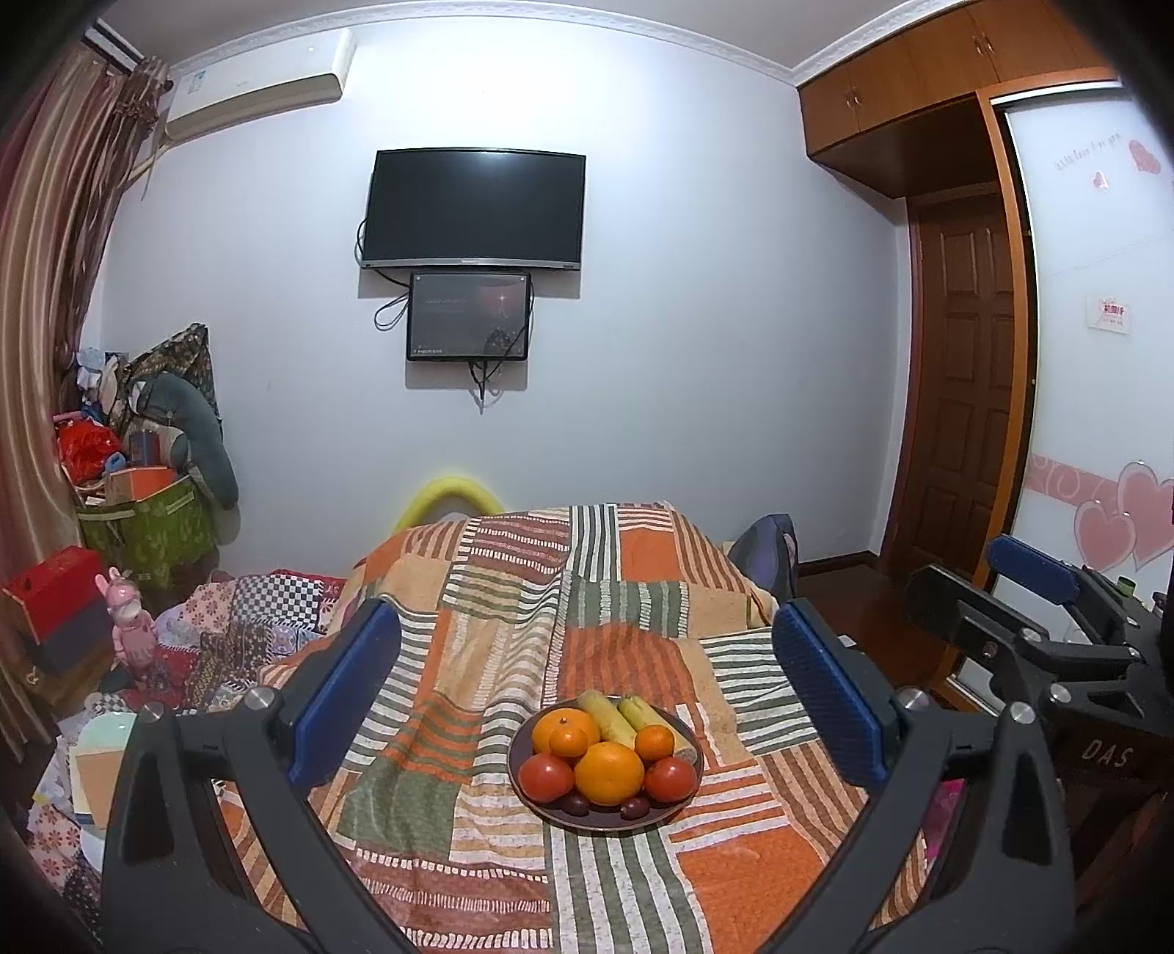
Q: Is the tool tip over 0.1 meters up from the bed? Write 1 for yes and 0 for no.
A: 1
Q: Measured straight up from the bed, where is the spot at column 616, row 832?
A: about 0.000 meters
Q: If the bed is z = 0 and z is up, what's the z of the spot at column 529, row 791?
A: about 0.028 meters
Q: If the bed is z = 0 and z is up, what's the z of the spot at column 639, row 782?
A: about 0.035 meters
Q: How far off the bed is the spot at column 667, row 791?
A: about 0.034 meters
